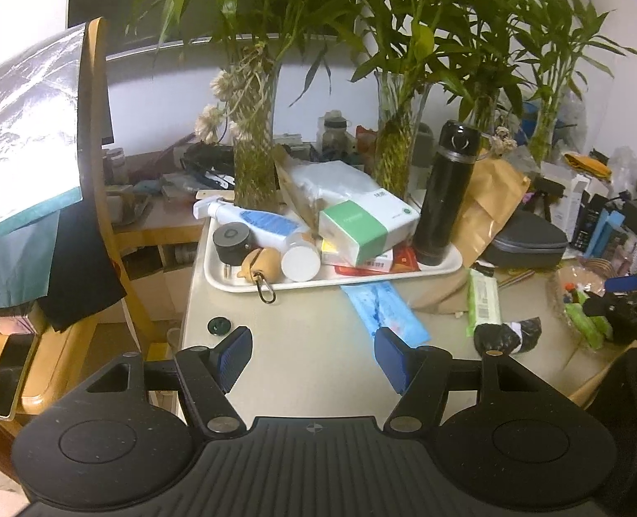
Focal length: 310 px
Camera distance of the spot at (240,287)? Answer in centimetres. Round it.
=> 41 cm.
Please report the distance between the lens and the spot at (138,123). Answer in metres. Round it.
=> 0.86 m.
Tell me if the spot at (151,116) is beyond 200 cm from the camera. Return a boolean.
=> False
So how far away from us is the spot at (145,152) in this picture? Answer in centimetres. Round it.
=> 92 cm.
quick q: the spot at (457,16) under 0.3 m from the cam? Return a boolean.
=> False
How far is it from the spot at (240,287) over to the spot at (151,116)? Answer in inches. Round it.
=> 33 in.
